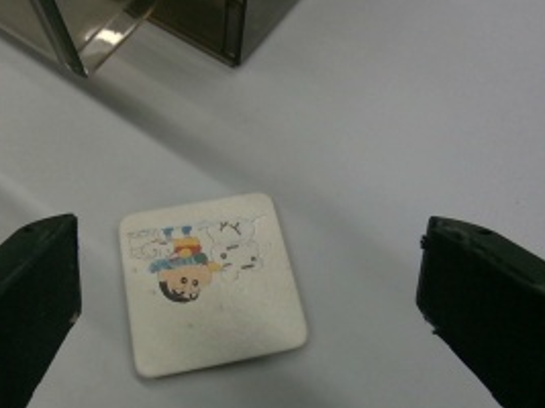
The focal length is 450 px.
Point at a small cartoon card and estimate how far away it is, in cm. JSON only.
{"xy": [211, 288], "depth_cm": 15.4}
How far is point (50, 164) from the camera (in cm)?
17.5
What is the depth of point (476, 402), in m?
0.143
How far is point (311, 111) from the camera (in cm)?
18.8
